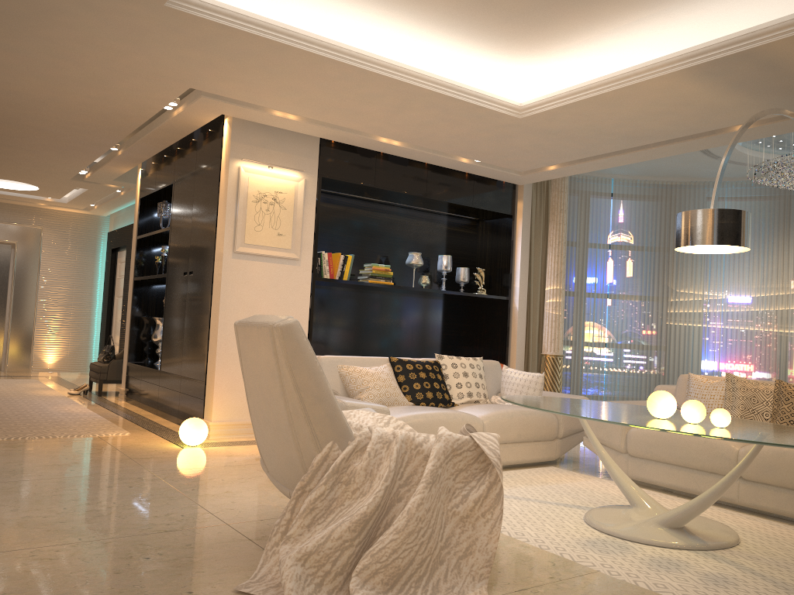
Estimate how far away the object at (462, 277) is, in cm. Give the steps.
Opposite edges: (463, 266), (461, 291)
Physical size ≈ 28.0 cm
Size in pixels = √((463 − 461)² + (291 − 266)²) = 25 px
Focal length ≈ 690 px
Distance = focal length × physical size ÷ size in pixels = 690 × 28.0 ÷ 25 = 772.8 cm
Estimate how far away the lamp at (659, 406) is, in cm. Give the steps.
Opposite edges: (646, 405), (677, 405)
Physical size ≈ 15.7 cm
Size in pixels = 677 − 646 = 31 px
Distance = focal length × physical size ÷ size in pixels = 690 × 15.7 ÷ 31 = 349.5 cm
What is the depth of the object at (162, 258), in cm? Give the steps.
Opposite edges: (163, 245), (159, 273)
Physical size ≈ 31.8 cm
Size in pixels = √((163 − 159)² + (273 − 245)²) = 28 px
Distance = focal length × physical size ÷ size in pixels = 690 × 31.8 ÷ 28 = 783.6 cm
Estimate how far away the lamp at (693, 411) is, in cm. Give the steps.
Opposite edges: (680, 412), (706, 412)
Physical size ≈ 12.8 cm
Size in pixels = 706 − 680 = 26 px
Distance = focal length × physical size ÷ size in pixels = 690 × 12.8 ÷ 26 = 339.7 cm
